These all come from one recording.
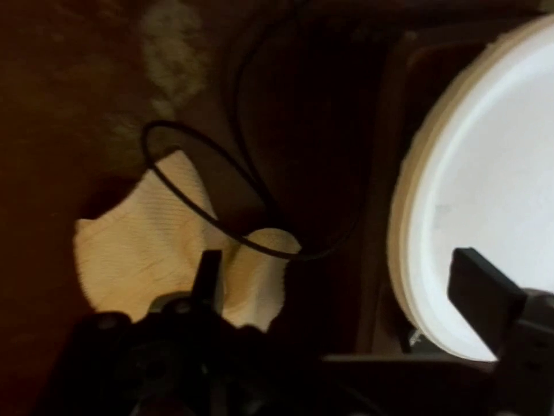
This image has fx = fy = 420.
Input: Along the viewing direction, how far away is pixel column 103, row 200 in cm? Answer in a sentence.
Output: The depth is 36.1 cm.
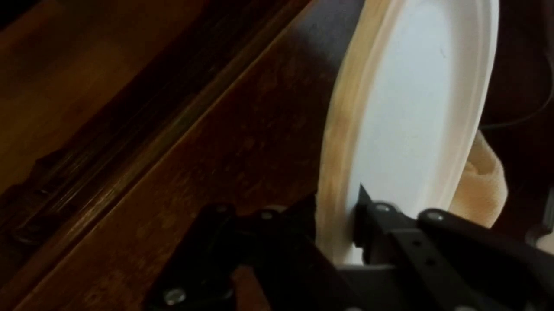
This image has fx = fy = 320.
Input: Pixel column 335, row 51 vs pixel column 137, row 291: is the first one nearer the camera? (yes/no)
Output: No.
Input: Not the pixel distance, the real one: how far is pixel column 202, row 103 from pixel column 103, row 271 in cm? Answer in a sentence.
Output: I get 15.7 cm.
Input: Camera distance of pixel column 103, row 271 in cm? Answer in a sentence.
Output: It's about 25.0 cm away.
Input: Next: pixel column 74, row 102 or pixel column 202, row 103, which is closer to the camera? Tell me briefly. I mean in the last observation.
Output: pixel column 202, row 103
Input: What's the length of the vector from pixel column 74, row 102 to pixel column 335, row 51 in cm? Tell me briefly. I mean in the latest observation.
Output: Approximately 82.8 cm.
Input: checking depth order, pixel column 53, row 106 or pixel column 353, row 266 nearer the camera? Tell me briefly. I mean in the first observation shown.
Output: Should be pixel column 53, row 106.
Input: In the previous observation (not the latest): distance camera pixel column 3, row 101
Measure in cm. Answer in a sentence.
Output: The camera is 29.9 cm from pixel column 3, row 101.
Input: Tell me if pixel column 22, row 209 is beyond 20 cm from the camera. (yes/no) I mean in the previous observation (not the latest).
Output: Yes.
